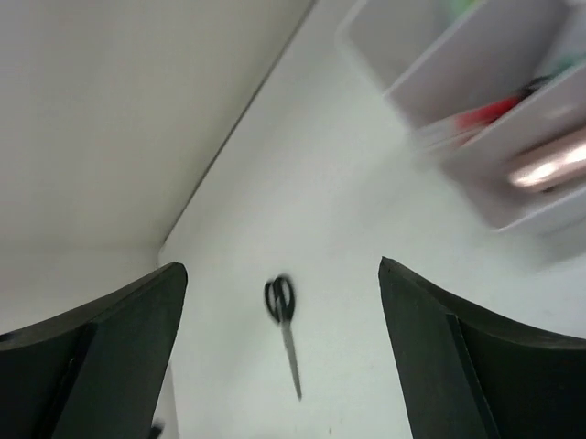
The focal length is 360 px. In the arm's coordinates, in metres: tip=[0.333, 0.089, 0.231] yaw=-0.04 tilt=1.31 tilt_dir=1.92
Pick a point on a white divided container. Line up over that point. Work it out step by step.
White divided container: at (444, 70)
Going straight down, the gripper lands at: (513, 282)
Gap right in the image ≈ 0.024 m (measured in the arm's xy plane; from this camera angle, the point appears left of the landing spot)
Gap up in the image ≈ 0.120 m
Image right, in the arm's axes = (cos(yaw), sin(yaw)) = (cos(-0.04), sin(-0.04)) = (0.999, -0.040)
Image up, in the arm's axes = (-sin(yaw), cos(yaw)) = (0.040, 0.999)
Move = gap right * image right + gap up * image up = 0.024 * (0.999, -0.040) + 0.120 * (0.040, 0.999) = (0.029, 0.119) m
Goal = tip + move = (0.333, 0.089) + (0.029, 0.119) = (0.362, 0.208) m
Length of the move = sqrt(0.029^2 + 0.119^2) = 0.122 m
Already lined up (within 0.02 m)? 0.122 >= 0.02, so no
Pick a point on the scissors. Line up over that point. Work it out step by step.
Scissors: at (279, 293)
Going straight down, the gripper lands at: (513, 282)
Gap right in the image ≈ -0.295 m
Gap up in the image ≈ 0.004 m
Image right, in the arm's axes = (cos(yaw), sin(yaw)) = (cos(-0.04), sin(-0.04)) = (0.999, -0.040)
Image up, in the arm's axes = (-sin(yaw), cos(yaw)) = (0.040, 0.999)
Move = gap right * image right + gap up * image up = -0.295 * (0.999, -0.040) + 0.004 * (0.040, 0.999) = (-0.295, 0.016) m
Goal = tip + move = (0.333, 0.089) + (-0.295, 0.016) = (0.038, 0.105) m
Length of the move = sqrt((-0.295)^2 + 0.016^2) = 0.295 m
Already lined up (within 0.02 m)? 0.295 >= 0.02, so no
